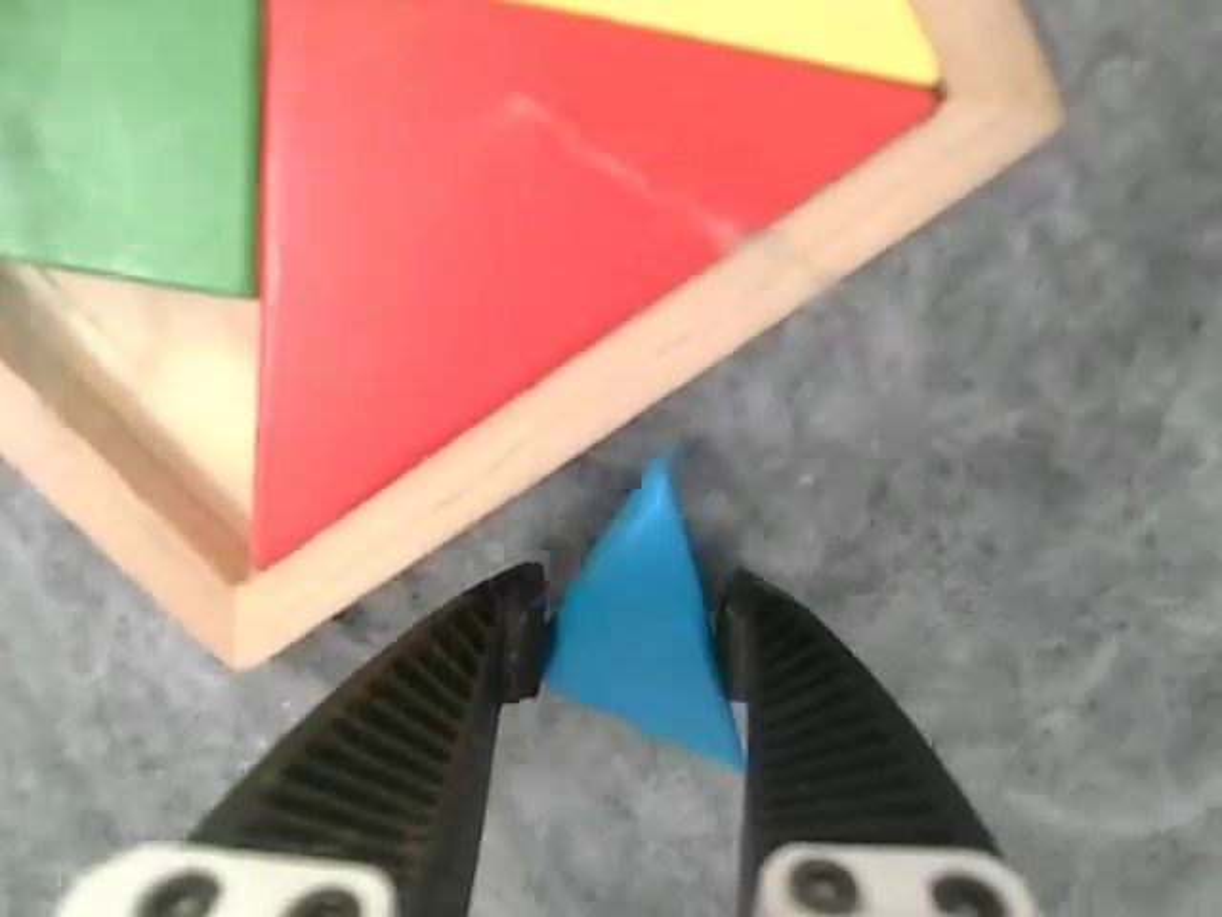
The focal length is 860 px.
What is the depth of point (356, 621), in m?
0.124
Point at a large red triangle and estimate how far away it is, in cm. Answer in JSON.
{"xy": [493, 176], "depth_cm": 9.4}
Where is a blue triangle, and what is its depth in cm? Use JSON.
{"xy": [634, 658], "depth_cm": 11.5}
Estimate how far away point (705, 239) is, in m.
0.097
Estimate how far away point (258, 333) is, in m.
0.102
